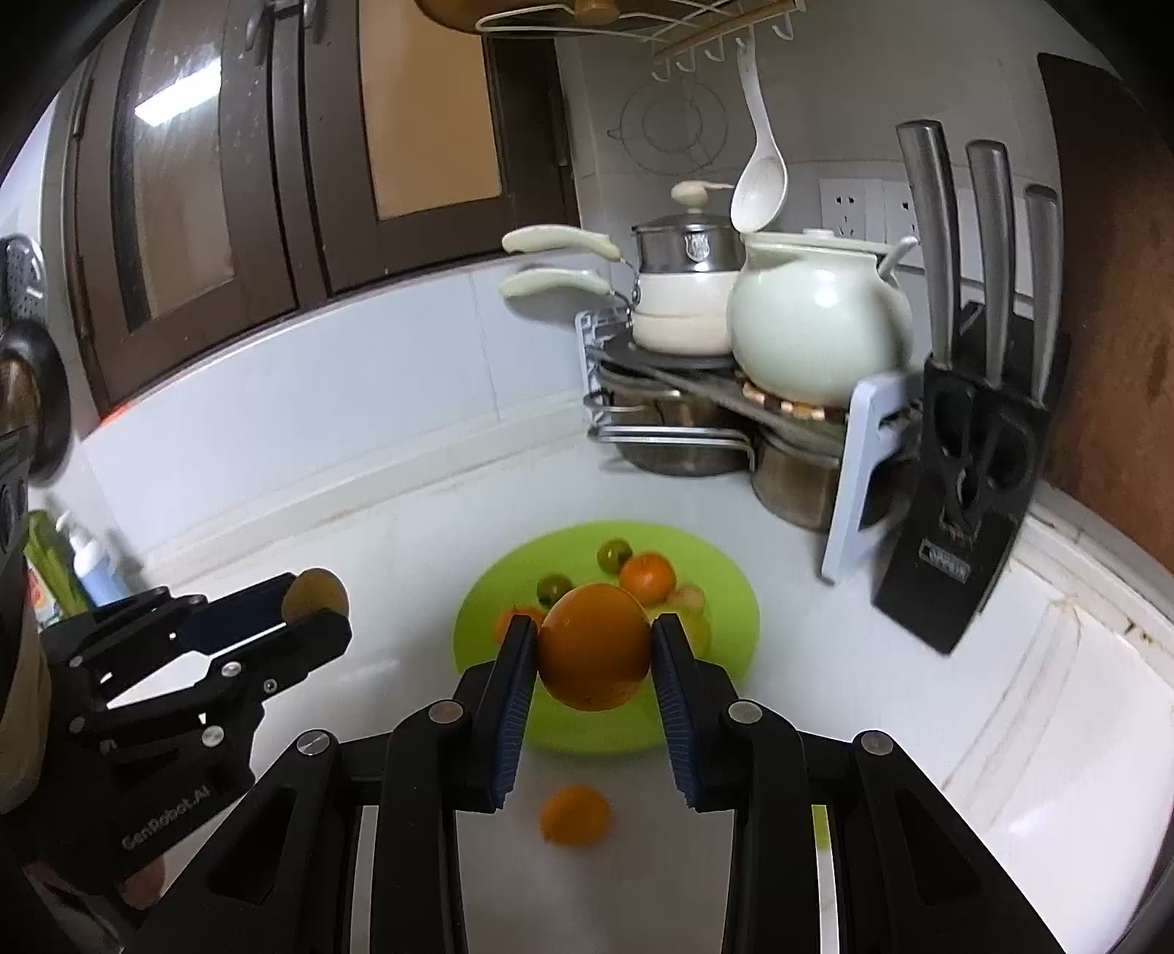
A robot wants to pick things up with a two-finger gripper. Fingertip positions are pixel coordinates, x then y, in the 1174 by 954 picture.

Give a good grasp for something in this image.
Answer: [[528, 844], [627, 799]]

